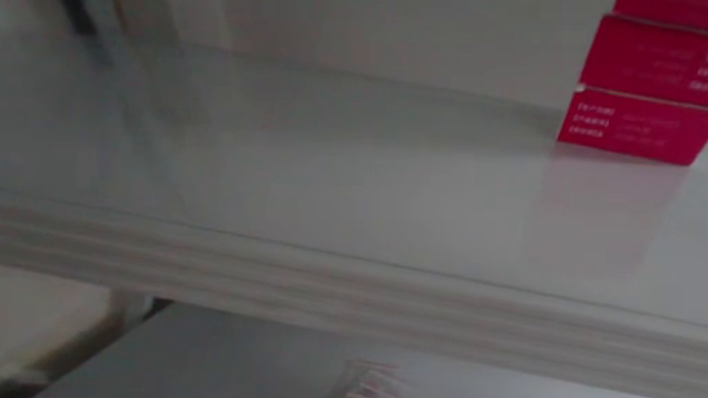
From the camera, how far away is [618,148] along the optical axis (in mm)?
320

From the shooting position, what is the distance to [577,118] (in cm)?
32.8

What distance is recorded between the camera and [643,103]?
30.4 centimetres

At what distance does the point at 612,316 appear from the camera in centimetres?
13.1

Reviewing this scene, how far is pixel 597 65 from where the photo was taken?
309 millimetres

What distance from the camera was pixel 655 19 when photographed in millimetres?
276

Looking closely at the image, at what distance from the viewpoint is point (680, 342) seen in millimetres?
121

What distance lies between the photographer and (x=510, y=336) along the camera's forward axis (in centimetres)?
14.8
